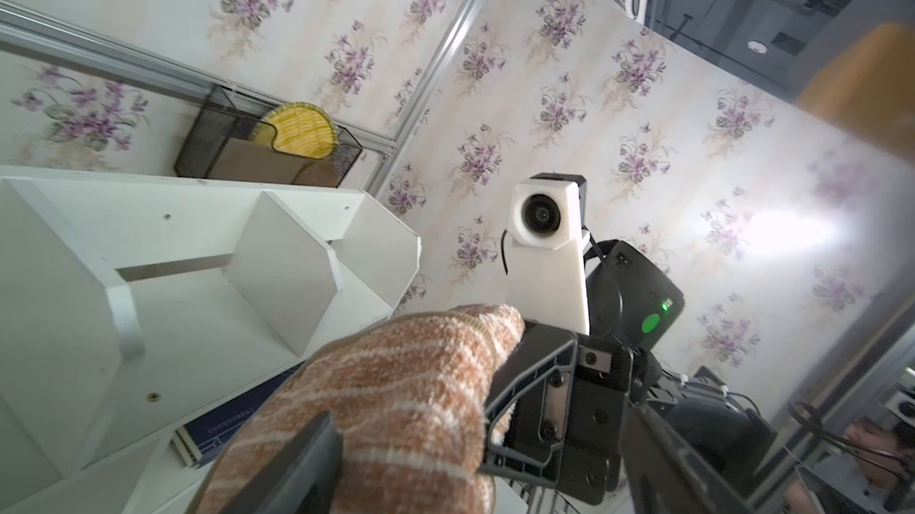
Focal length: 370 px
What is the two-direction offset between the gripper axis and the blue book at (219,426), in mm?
267 millimetres to the left, 250 millimetres down
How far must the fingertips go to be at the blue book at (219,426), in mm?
405 millimetres
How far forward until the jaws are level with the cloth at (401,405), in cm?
0.6 centimetres
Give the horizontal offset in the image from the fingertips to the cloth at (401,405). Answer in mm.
24 millimetres to the left
